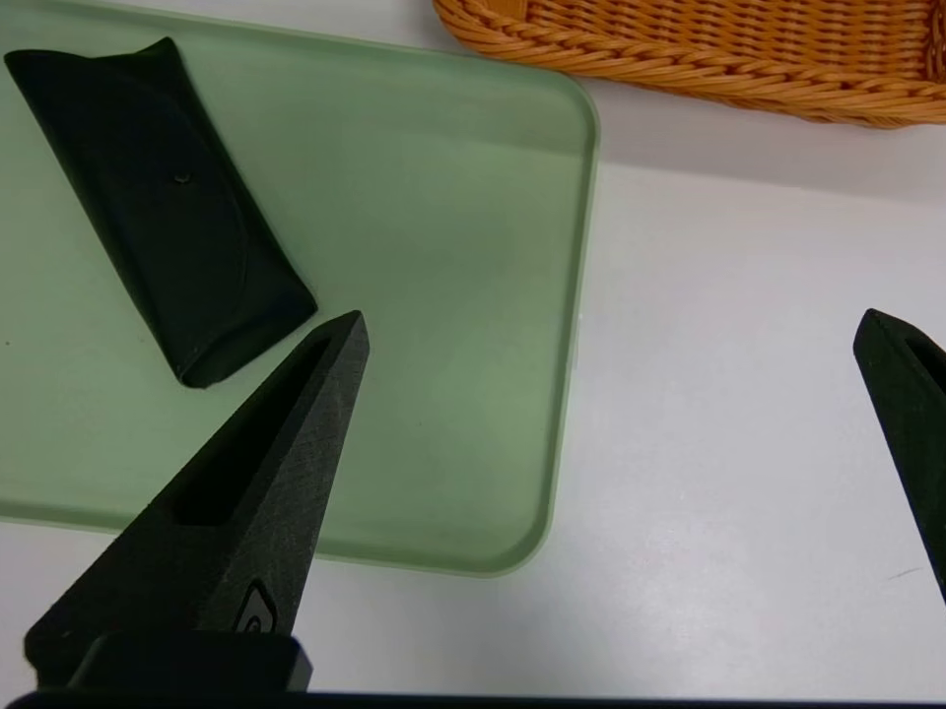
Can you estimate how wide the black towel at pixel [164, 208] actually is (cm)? Maybe 7.2cm.
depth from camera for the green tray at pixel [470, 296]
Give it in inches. 13.6in or so.
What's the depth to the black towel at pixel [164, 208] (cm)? 30.5cm, roughly.
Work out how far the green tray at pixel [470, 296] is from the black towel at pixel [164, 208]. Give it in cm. Around 15.3cm.
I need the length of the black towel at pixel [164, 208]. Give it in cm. 16.7cm.
